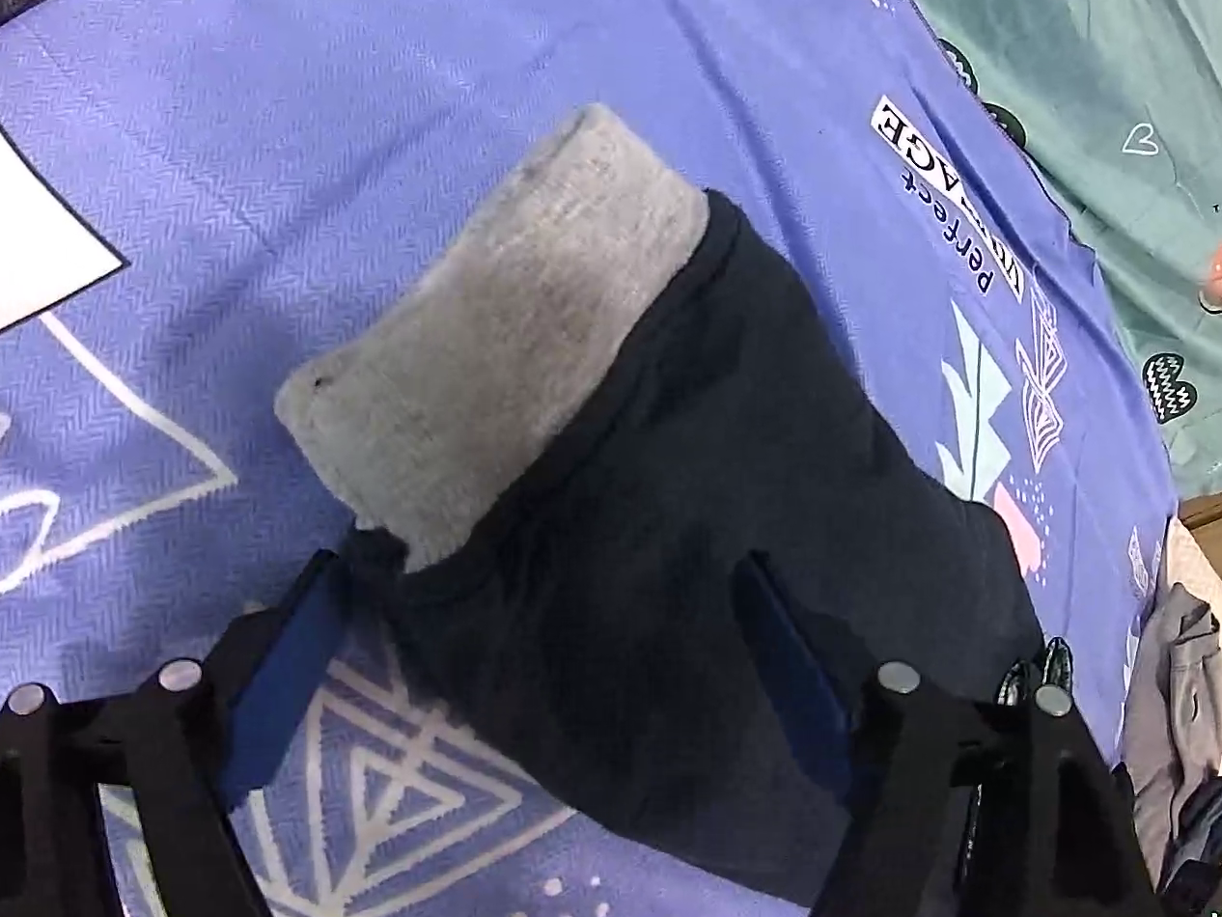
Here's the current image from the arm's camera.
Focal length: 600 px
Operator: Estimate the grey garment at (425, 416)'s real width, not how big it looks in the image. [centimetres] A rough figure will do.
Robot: Looks like 4 cm.
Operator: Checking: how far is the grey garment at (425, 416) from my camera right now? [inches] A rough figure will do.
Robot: Maybe 4 in.
